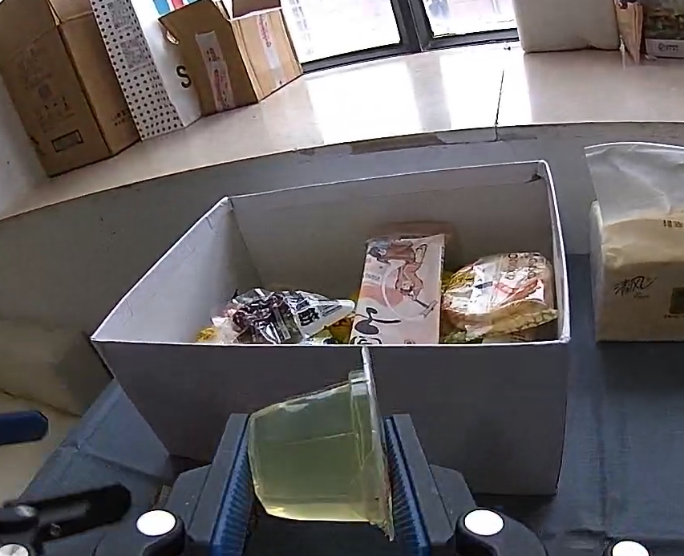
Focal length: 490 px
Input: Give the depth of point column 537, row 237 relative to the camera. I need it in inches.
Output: Its depth is about 14.6 inches.
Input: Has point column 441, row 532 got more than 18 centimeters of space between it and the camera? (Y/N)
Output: N
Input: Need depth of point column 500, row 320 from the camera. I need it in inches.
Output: Roughly 11.3 inches.
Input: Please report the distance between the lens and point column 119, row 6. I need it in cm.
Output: I'd estimate 71.3 centimeters.
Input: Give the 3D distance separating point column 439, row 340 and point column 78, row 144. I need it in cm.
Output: Somewhere around 82.9 centimeters.
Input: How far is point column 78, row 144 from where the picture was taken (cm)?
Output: That's 83.3 centimeters.
